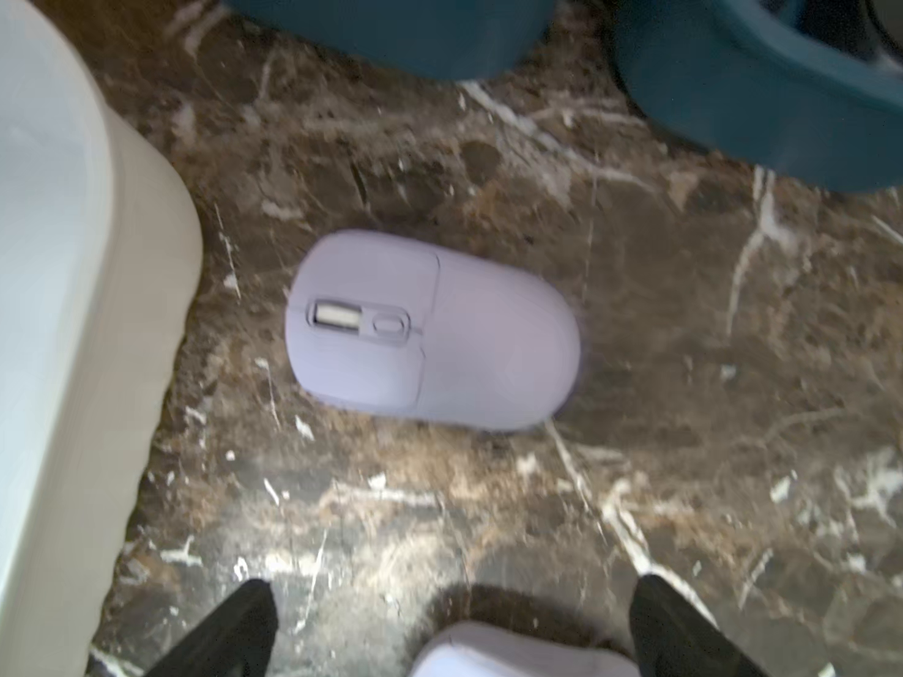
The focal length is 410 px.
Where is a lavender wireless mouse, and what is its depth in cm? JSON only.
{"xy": [425, 332], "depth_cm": 13.1}
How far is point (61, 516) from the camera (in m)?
0.113
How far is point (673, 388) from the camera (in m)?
0.175
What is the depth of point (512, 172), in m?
0.167
